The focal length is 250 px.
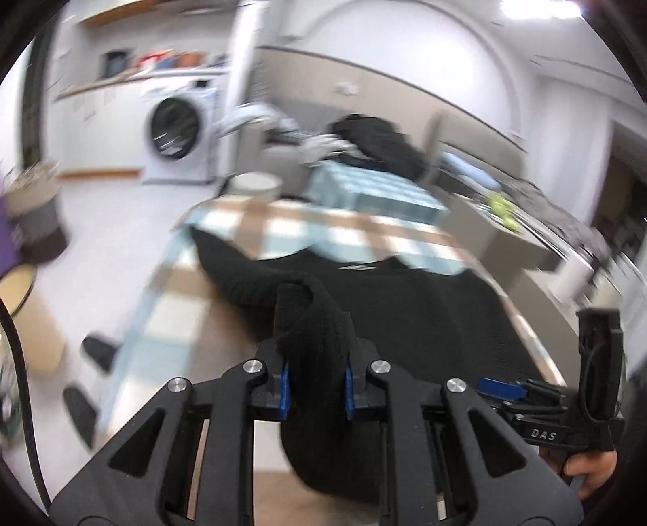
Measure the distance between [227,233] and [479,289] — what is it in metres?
0.515

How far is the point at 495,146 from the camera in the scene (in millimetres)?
2679

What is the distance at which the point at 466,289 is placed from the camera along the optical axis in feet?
1.356

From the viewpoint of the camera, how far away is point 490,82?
7.030ft

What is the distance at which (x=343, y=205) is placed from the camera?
123.0cm

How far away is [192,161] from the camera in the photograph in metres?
1.740

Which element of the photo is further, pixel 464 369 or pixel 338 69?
pixel 338 69

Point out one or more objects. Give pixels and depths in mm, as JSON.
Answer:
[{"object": "black knit garment", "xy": [405, 307], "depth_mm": 352}, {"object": "washing machine", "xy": [177, 128], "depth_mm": 1554}, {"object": "round bin", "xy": [255, 184], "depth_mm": 1541}, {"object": "blue checked cloth", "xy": [364, 189], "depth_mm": 1281}]

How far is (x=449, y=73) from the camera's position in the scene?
6.848 ft

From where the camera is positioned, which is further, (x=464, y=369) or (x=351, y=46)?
(x=351, y=46)

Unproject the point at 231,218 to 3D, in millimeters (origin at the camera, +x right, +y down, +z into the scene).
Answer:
(-184, -77, 526)

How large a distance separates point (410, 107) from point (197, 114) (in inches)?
88.36

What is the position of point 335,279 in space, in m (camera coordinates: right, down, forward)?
(0.031, 0.040, 0.378)

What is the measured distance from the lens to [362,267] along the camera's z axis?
1.401 feet

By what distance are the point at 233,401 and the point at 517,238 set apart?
1177 millimetres

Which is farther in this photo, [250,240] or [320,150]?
[320,150]

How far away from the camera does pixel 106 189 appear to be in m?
1.512

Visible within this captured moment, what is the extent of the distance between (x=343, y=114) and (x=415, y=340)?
2.522 meters
